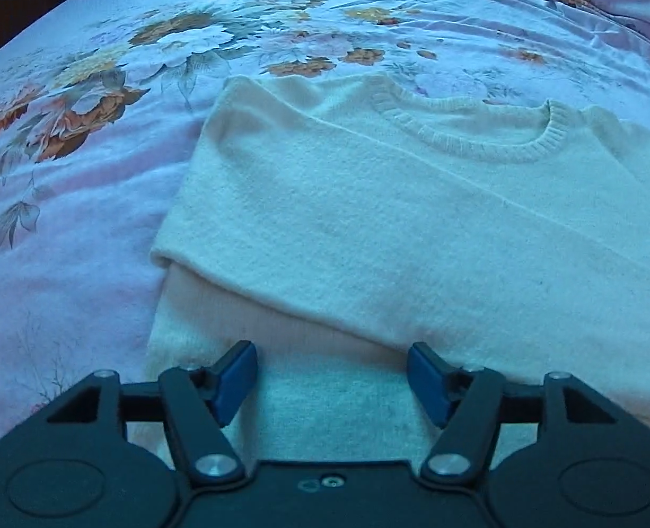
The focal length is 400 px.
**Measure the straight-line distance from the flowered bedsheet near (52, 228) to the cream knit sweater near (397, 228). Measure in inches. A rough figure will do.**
About 8 in apart.

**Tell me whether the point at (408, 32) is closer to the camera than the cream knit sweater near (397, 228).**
No.

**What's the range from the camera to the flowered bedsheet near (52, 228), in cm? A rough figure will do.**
21 cm from the camera.

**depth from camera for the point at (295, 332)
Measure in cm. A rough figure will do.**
Somewhere near 16 cm.

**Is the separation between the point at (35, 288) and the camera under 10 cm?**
No.

